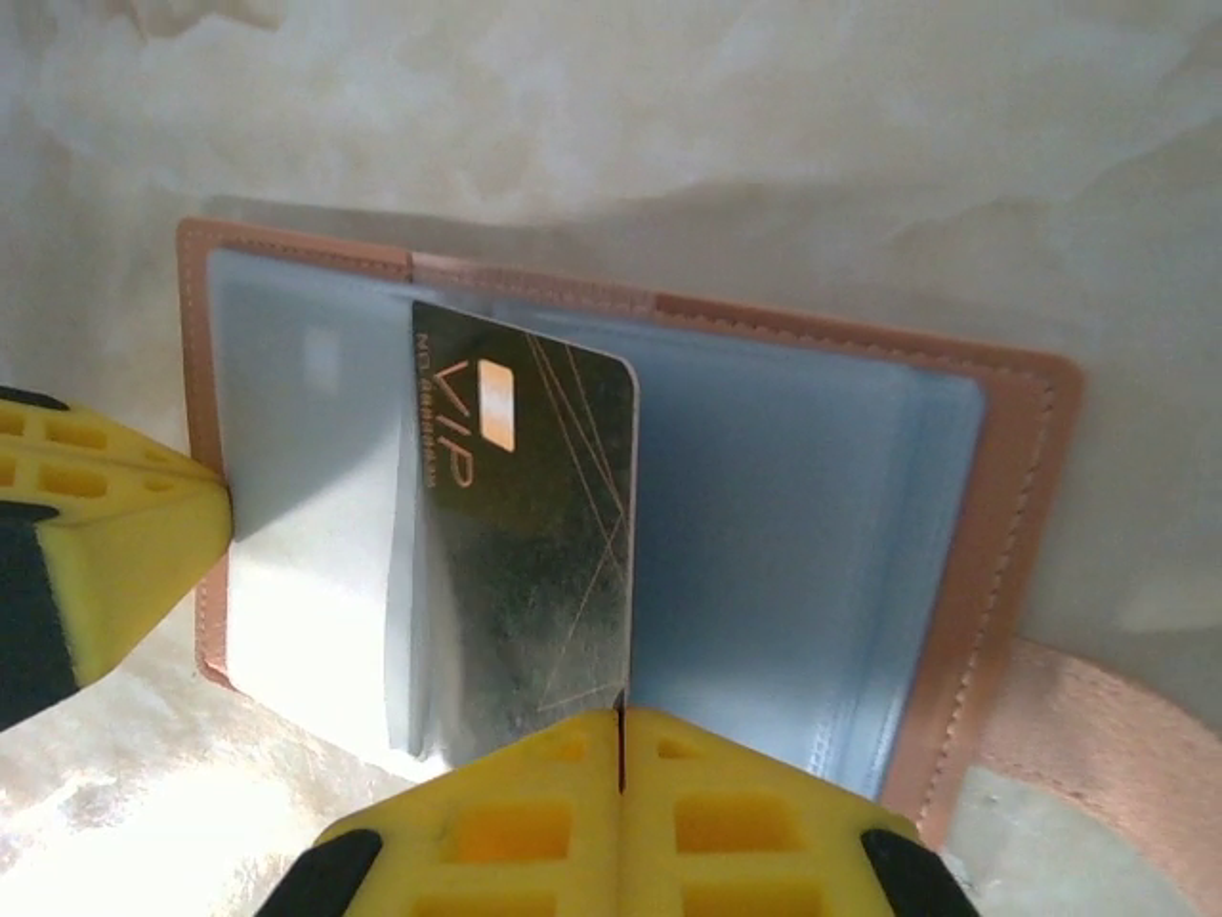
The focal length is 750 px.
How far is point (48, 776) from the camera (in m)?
0.212
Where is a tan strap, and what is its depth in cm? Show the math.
Position in the image: (1127, 734)
Edge pixels: (1094, 815), (1170, 704)
Span in the image = sqrt((1170 - 1094)^2 + (815 - 704)^2) = 135 px
True span ≈ 2.0 cm
Depth = focal length * true span / span in the image = 750 * 2.0 / 135 = 11.1 cm
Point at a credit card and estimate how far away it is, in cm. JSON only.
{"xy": [526, 537], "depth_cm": 11.5}
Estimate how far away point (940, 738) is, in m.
0.116
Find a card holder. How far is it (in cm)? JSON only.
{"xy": [993, 554], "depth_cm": 10.7}
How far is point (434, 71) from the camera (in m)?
0.128
